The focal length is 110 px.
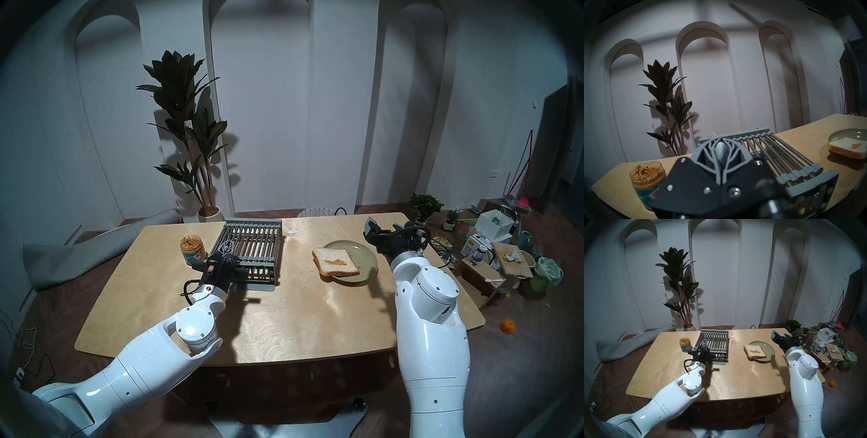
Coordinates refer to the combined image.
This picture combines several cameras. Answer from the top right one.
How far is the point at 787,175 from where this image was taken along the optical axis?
0.402ft

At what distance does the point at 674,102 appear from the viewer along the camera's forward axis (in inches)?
53.53

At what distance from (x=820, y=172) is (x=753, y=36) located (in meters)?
1.959

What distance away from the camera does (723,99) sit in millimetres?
1749

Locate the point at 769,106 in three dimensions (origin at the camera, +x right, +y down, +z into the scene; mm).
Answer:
(728, -31, 1669)

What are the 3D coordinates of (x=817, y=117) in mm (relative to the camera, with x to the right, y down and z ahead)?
(1804, 171, 1809)

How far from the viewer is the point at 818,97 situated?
1798mm

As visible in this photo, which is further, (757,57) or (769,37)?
(769,37)

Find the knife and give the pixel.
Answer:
[719,150]

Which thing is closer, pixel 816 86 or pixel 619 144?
pixel 619 144

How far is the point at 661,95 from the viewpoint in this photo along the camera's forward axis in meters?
1.207

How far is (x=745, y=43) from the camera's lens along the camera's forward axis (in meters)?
1.578

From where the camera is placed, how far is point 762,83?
163.8 centimetres

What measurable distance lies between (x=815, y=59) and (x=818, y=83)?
47.7cm

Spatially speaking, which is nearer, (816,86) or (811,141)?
(811,141)

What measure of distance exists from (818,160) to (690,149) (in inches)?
60.85

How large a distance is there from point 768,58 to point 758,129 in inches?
76.89

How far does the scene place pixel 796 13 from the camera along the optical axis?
5.617ft
